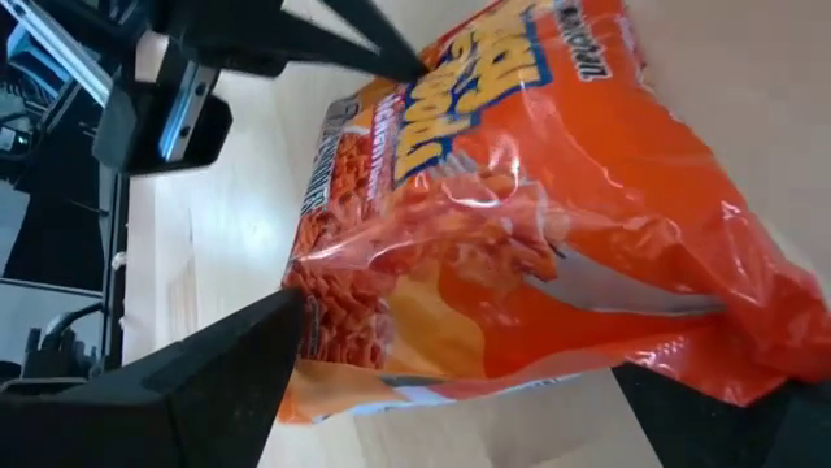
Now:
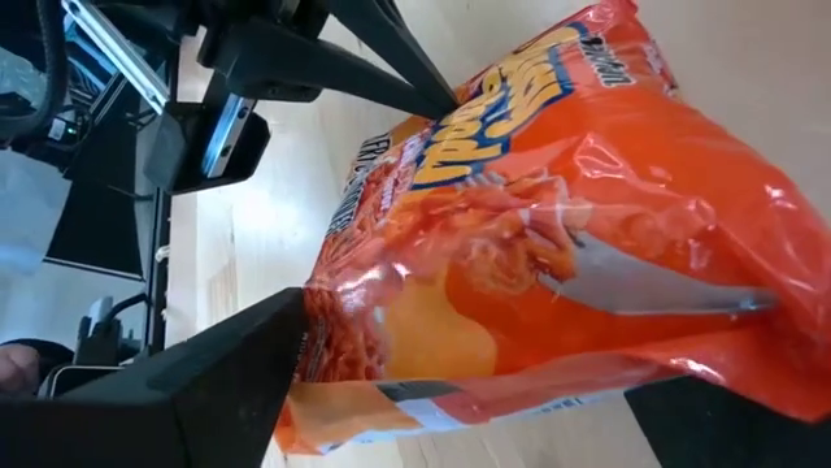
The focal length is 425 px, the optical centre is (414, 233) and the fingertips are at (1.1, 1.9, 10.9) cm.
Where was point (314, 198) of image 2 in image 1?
[274, 195]
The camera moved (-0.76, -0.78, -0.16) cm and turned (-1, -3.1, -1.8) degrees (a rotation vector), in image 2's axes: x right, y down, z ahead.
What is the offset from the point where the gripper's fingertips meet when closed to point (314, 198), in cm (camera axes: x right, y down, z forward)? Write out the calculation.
In image 1: (274, 195)
Lens distortion: small
With the camera's turn undone = (274, 195) rotated by (1, 3.1, 1.8) degrees = (300, 184)
Disparity in x = 300 − 314 = -14 px
Pixels from centre = 300 − 414 = -114 px
Depth = (focal length × move right − pixels from centre × move ahead) / disparity = (425 × (-0.76) − (-114) × (-0.16)) / (-14) = (-323 − 18.24) / (-14) = -341.24 / (-14) = 24.4 cm
Right of the camera = (x − centre x) × depth / focal length = (314 − 414) × 24.4 / 425 = -5.7 cm
Down from the camera = (y − centre y) × depth / focal length = (198 − 233) × 24.4 / 425 = -2.0 cm
Offset = (right, down, depth) − fingertips = (-5.7, -2.0, 24.4) − (1.1, 1.9, 10.9) = (-6.8, -3.9, 13.5) cm
Between the fingers? no
